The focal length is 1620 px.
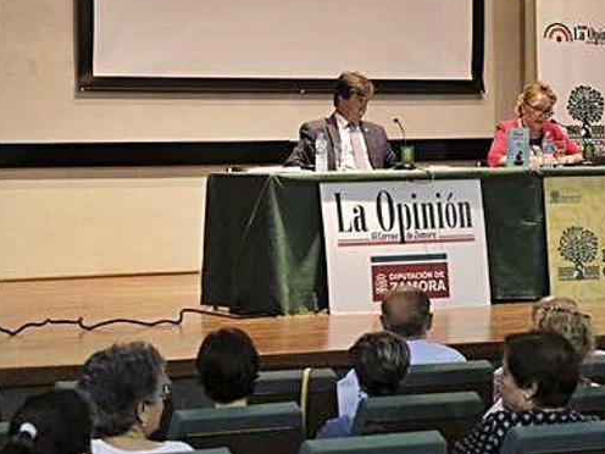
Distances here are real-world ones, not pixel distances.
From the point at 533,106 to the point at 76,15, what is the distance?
11.1 feet

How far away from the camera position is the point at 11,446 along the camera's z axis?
9.42 ft

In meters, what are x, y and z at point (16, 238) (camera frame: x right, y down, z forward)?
(-1.85, 0.08, 10.50)

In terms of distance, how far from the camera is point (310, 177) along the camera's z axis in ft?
24.8

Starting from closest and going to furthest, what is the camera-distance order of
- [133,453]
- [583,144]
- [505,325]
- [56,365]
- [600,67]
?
[133,453]
[56,365]
[505,325]
[583,144]
[600,67]

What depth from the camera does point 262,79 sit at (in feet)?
36.1

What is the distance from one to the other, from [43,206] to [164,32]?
139 centimetres

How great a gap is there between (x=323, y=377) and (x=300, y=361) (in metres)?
1.53

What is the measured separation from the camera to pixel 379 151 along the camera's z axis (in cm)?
844

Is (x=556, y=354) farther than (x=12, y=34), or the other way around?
(x=12, y=34)

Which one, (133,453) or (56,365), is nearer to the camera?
(133,453)

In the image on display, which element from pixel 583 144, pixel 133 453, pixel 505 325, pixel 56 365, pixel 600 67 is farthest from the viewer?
pixel 600 67

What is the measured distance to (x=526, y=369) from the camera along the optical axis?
3915 millimetres

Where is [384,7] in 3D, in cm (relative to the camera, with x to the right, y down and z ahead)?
(58, -153, 1132)

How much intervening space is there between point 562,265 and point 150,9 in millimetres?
3762

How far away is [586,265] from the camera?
8.13 m

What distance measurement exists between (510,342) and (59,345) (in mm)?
3115

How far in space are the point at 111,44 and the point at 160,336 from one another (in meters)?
3.93

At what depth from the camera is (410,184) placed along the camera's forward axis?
781 cm

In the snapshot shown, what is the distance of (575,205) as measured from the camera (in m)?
8.12

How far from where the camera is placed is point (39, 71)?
412 inches

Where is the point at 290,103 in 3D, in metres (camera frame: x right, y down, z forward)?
(-0.08, -0.86, 11.18)

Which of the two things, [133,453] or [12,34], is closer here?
[133,453]
